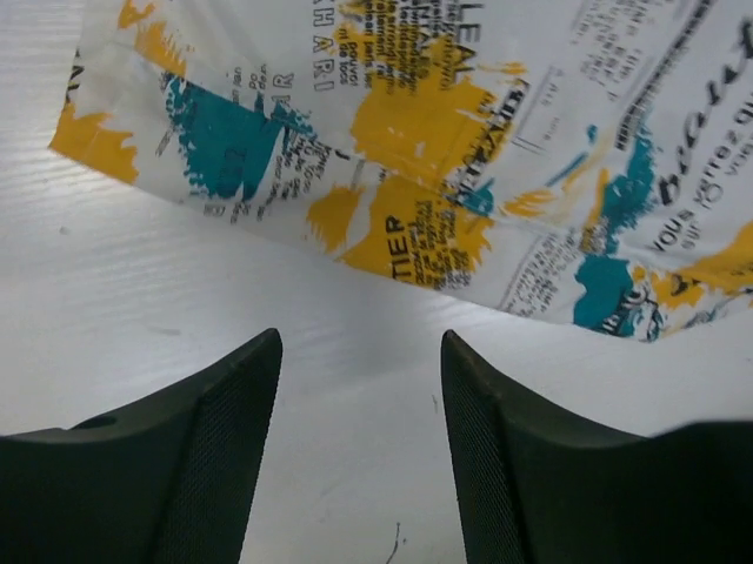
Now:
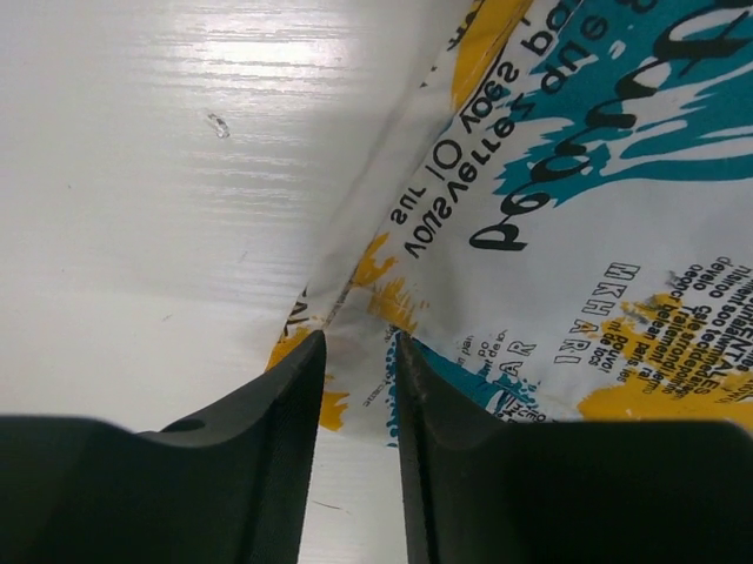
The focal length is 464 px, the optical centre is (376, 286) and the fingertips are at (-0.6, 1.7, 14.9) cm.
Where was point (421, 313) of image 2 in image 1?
[188, 52]
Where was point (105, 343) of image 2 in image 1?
out of view
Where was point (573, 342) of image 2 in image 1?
[321, 64]
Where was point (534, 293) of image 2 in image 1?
[268, 12]
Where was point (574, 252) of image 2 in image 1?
out of view
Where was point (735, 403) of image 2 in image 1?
[453, 85]
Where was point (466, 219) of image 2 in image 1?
out of view
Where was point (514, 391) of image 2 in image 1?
[292, 123]
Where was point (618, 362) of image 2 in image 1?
[359, 70]
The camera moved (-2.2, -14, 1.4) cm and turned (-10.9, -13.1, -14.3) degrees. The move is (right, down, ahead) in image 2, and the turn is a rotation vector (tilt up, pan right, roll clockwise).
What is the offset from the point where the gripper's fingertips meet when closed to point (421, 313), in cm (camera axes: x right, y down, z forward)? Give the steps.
In image 1: (188, 52)
Lens distortion: small
Corrected for the turn = (188, 52) rotated by (10.9, 13.1, 14.3) degrees = (364, -86)
Shift in y = -86 - 313 = -399 px
Pixels from centre = -86 - 286 = -372 px
Depth = (focal length * move down - pixels from centre * move ahead) / shift = (464 * (-14) - (-372) * 1.4) / (-399) = (-6496 - (-520.8)) / (-399) = -5975.2 / (-399) = 15.0 cm
Right of the camera = (x - centre x) * depth / focal length = (421 - 376) * 15.0 / 464 = 1.5 cm
Down from the camera = (y - centre y) * depth / focal length = (313 - 286) * 15.0 / 464 = 0.9 cm
Offset = (right, down, depth) - fingertips = (1.5, 0.9, 15.0) - (-0.6, 1.7, 14.9) = (2.1, -0.8, 0.1) cm
If I closed now, would that point be between the fingertips? maybe
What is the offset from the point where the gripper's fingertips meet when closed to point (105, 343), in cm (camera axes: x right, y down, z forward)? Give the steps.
In image 1: out of view, so can't triangulate
Depth by eye ~ 16.7 cm
Right of the camera ~ -9.9 cm
Down from the camera ~ 2.1 cm
Offset = (right, down, depth) - fingertips = (-9.9, 2.1, 16.7) - (-0.6, 1.7, 14.9) = (-9.3, 0.4, 1.8) cm
If I closed now, would that point be between the fingertips? no
